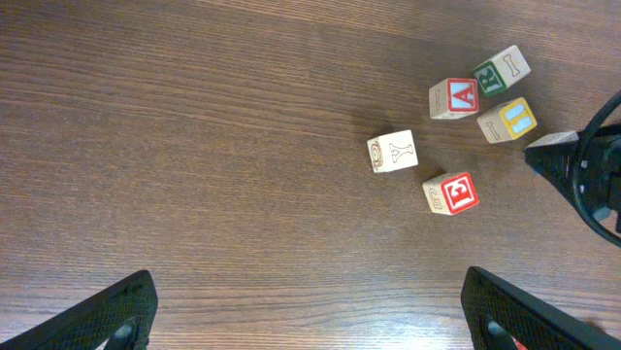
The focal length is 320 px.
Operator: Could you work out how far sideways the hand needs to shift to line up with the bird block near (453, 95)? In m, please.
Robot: Right: 0.124 m.
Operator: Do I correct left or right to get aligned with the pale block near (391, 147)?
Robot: Right.
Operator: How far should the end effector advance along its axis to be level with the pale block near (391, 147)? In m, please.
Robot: About 0.175 m.
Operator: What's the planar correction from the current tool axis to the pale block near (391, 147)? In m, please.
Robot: Right: 0.067 m and down: 0.022 m.
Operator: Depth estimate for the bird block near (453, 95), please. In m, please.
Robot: About 0.272 m.
